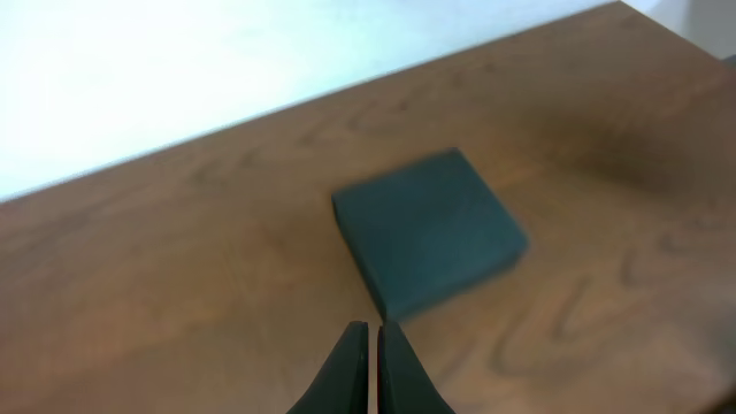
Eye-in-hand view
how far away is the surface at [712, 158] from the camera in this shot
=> ~64.9 cm
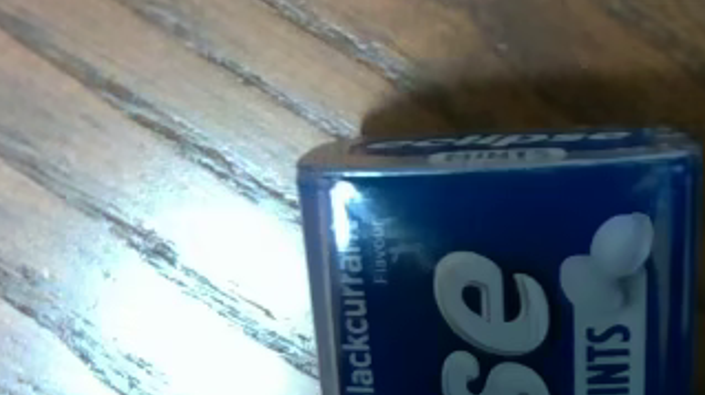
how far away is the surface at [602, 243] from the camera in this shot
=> ~6.6 cm
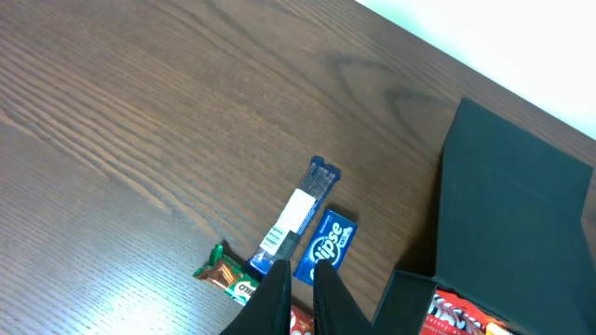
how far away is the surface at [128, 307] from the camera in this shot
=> ~29.6 cm
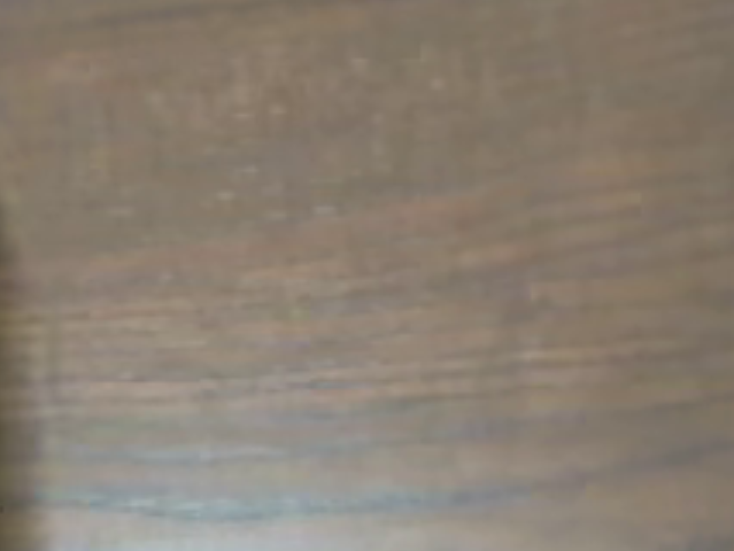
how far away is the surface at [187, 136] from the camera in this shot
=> ~33.3 cm
